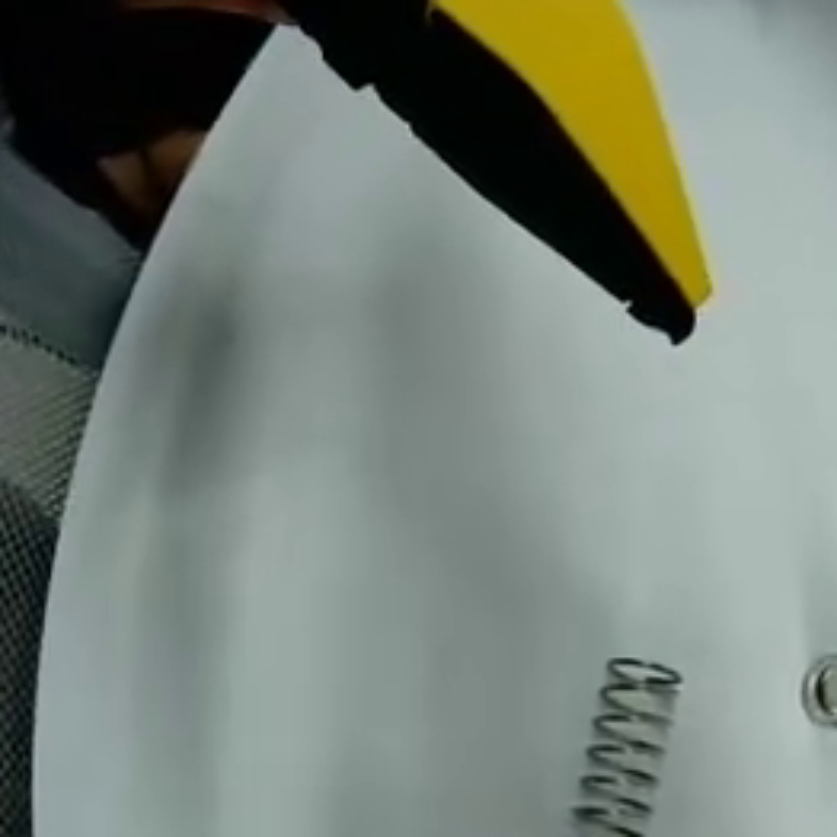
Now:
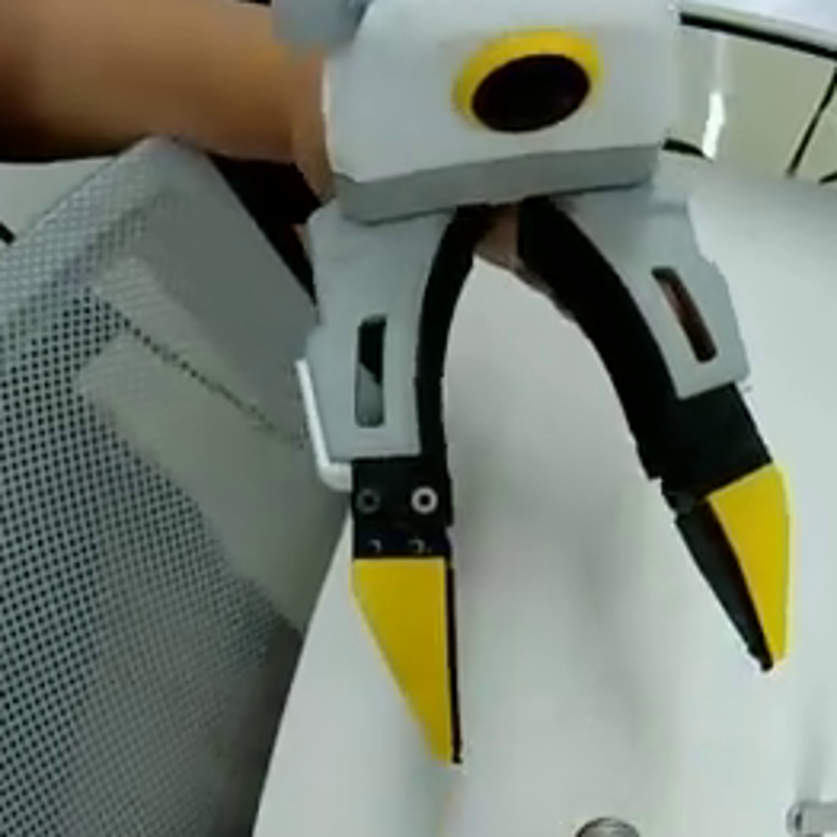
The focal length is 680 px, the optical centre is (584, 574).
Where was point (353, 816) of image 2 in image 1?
[122, 816]
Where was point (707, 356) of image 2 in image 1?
out of view
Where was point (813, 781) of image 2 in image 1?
[827, 620]
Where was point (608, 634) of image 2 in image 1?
[441, 451]
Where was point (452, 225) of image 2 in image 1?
moved
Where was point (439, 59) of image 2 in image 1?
out of view
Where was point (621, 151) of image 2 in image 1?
out of view
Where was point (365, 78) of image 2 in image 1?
out of view
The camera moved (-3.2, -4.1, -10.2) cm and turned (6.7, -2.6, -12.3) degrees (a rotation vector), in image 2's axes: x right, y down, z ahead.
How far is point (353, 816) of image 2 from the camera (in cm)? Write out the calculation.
Match in image 1: (122, 816)
Lens distortion: too large to triangulate
Estimated depth ≈ 23.0 cm
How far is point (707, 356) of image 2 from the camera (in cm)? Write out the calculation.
Match in image 1: out of view, so can't triangulate
Estimated depth ≈ 15.7 cm
